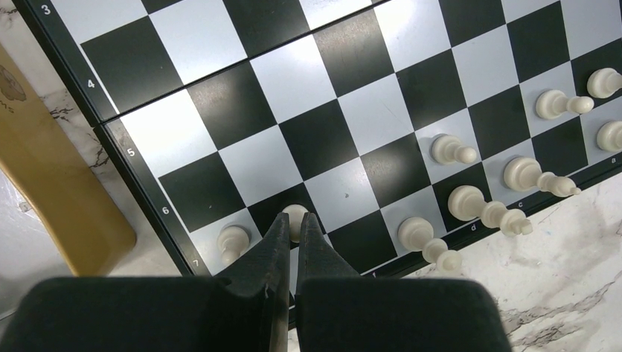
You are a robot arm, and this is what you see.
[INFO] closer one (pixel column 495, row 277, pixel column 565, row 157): pixel column 565, row 157
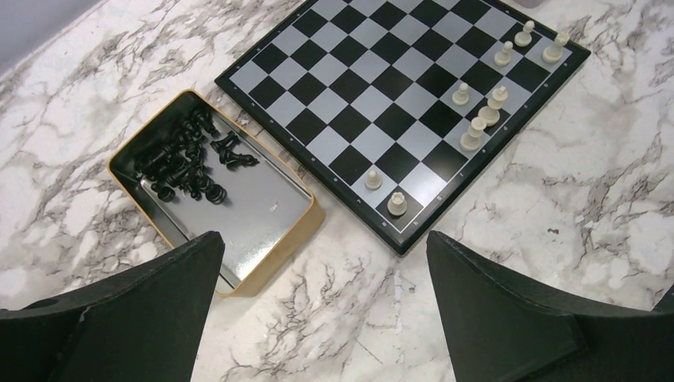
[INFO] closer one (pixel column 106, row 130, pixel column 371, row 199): pixel column 371, row 199
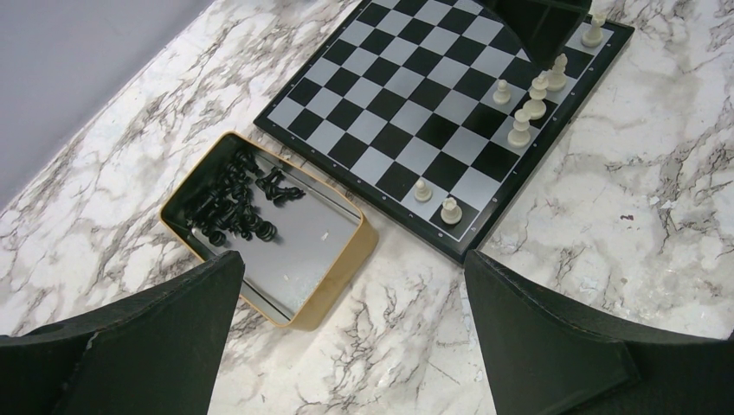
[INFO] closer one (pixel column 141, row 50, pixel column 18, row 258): pixel column 18, row 258
